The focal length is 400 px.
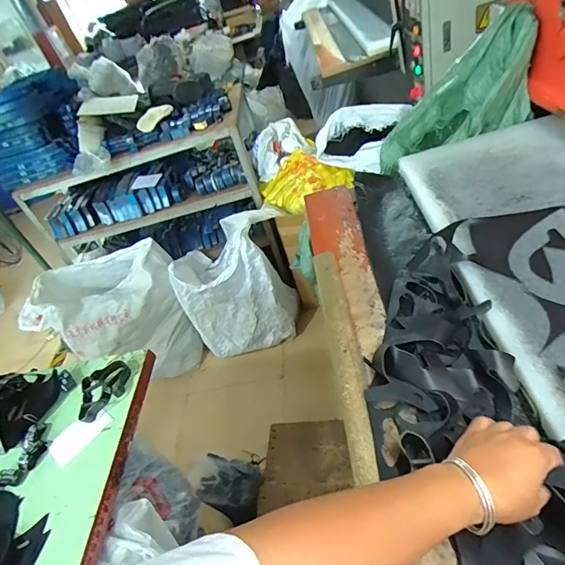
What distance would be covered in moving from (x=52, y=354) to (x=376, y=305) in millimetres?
2063

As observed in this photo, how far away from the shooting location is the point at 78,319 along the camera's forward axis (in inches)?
65.36

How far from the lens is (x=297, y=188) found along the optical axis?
1.84 meters

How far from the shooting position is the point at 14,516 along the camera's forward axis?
0.86 m

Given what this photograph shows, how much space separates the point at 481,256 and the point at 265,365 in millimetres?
1418

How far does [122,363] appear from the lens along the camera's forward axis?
1104 mm

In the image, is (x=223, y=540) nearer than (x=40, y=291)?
Yes

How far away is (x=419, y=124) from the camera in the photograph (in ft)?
3.32

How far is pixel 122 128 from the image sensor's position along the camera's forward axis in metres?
1.65

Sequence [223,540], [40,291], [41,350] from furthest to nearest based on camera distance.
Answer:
[41,350]
[40,291]
[223,540]

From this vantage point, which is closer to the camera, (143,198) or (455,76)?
(455,76)

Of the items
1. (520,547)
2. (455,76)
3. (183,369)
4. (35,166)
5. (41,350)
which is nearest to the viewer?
(520,547)

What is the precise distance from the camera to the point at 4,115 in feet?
4.29

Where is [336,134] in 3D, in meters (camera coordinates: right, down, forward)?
(0.221, -0.604, 1.670)

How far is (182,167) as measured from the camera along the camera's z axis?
2.09 metres

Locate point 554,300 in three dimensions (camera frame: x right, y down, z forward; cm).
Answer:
(39.1, 2.7, 58.3)

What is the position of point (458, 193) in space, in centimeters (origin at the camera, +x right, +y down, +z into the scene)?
(35.1, -17.7, 81.5)

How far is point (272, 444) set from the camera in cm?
149.1

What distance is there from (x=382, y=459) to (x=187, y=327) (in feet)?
5.24

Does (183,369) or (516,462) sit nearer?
(516,462)

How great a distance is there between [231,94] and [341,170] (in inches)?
25.54

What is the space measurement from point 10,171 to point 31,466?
3.433 feet

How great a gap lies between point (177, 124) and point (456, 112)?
1.16 meters
